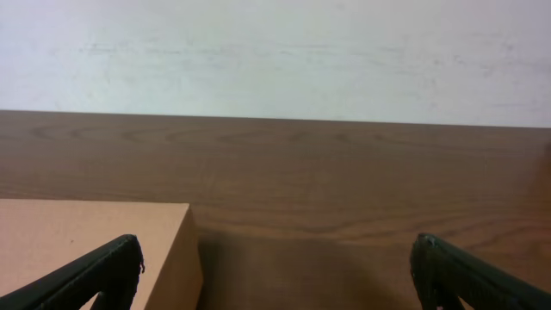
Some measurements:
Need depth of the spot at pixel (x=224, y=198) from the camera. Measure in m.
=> Close to 0.384 m.
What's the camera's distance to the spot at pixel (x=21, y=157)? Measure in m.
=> I'd say 0.468 m.
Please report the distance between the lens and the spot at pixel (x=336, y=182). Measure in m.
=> Maybe 0.417 m.
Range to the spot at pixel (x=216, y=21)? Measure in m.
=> Around 0.535 m.
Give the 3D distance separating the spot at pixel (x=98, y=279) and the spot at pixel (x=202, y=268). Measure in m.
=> Approximately 0.231 m.
